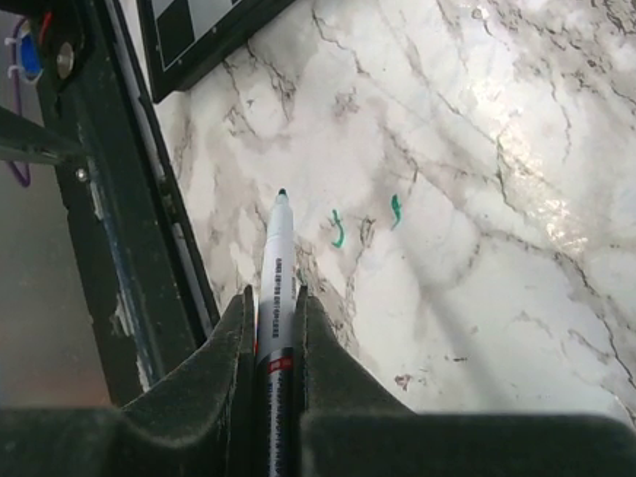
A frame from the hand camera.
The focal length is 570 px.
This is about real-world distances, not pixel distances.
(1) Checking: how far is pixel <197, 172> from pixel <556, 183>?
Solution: Measured point to point, pixel <197, 172> and pixel <556, 183> are 224 mm apart.
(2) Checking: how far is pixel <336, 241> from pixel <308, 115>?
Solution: Measured point to point, pixel <336, 241> and pixel <308, 115> are 66 mm apart.
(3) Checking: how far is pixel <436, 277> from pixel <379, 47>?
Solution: Measured point to point, pixel <436, 277> and pixel <379, 47> are 107 mm apart.
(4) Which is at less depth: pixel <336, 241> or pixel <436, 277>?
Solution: For pixel <336, 241> versus pixel <436, 277>, closer to the camera is pixel <436, 277>.
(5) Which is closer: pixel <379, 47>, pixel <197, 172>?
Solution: Looking at pixel <379, 47> and pixel <197, 172>, the camera sits closer to pixel <379, 47>.
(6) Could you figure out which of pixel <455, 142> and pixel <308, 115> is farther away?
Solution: Between pixel <455, 142> and pixel <308, 115>, the object deeper in the scene is pixel <308, 115>.
